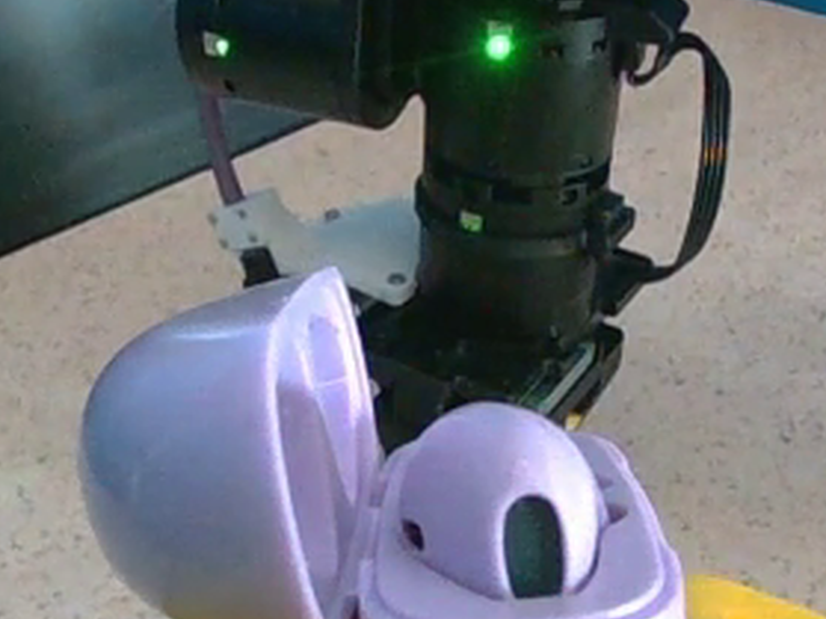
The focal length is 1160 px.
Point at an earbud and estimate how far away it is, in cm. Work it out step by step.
Pixel: (498, 493)
Edge pixels: (398, 500), (599, 500)
Size in pixels = 599 - 398 = 201 px
True size: about 1.2 cm
Distance = focal length * true size / size in pixels = 1160 * 1.2 / 201 = 6.9 cm
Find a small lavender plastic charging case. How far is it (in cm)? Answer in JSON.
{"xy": [250, 507], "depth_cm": 6.2}
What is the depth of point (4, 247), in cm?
61.0
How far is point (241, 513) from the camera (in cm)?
6.3
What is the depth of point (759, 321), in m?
0.520
